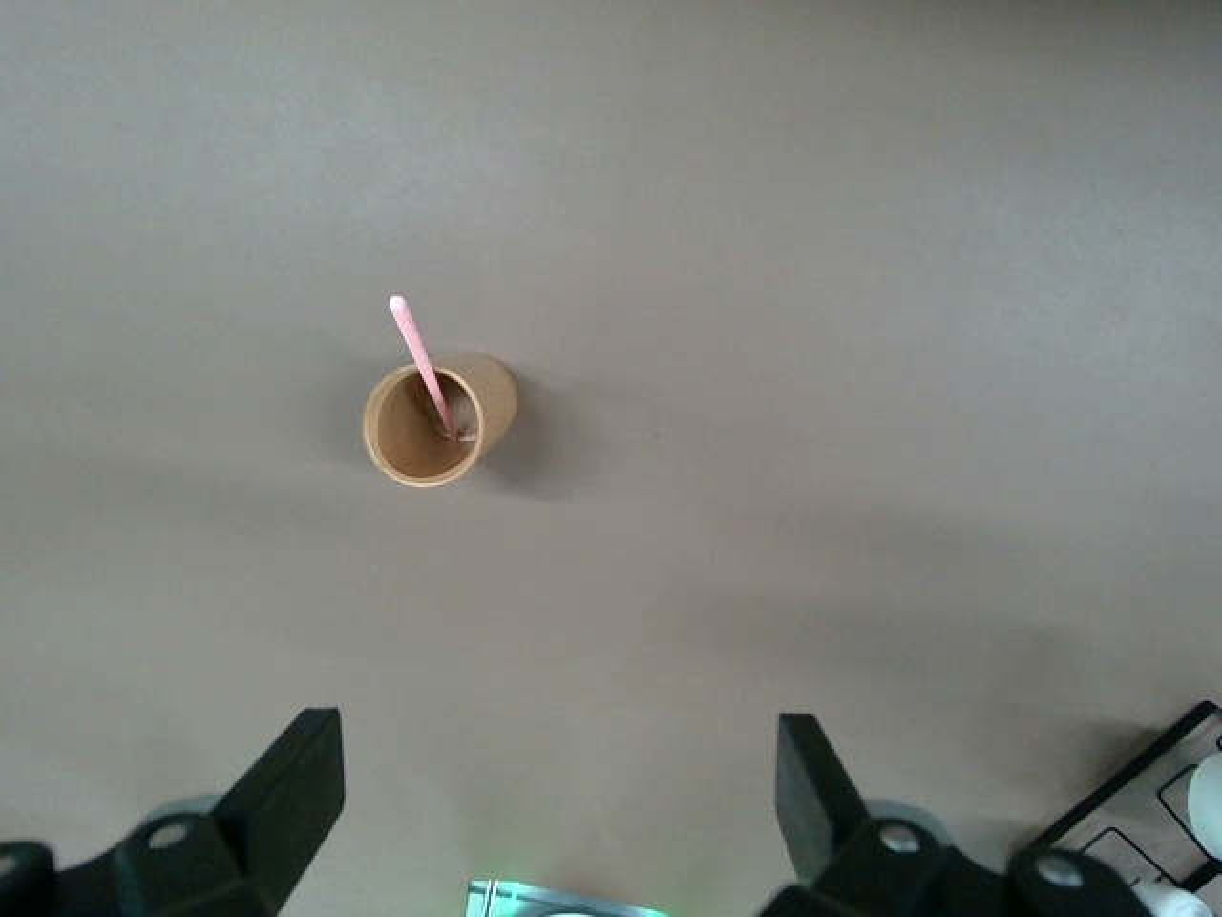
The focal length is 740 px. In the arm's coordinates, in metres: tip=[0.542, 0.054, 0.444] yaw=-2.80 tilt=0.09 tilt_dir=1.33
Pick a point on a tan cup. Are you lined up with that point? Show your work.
Tan cup: pixel (409, 447)
Going straight down, the gripper lands at: (624, 430)
Gap right in the image ≈ -0.145 m
Gap up in the image ≈ 0.003 m
Image right, in the arm's axes = (cos(yaw), sin(yaw)) = (cos(-2.80), sin(-2.80)) = (-0.942, -0.335)
Image up, in the arm's axes = (-sin(yaw), cos(yaw)) = (0.335, -0.942)
Move = gap right * image right + gap up * image up = -0.145 * (-0.942, -0.335) + 0.003 * (0.335, -0.942) = (0.138, 0.046) m
Target = tip + move = (0.542, 0.054) + (0.138, 0.046) = (0.680, 0.100) m
Length of the move = sqrt(0.138^2 + 0.046^2) = 0.145 m
Lined up (within 0.02 m)? 0.145 >= 0.02, so no
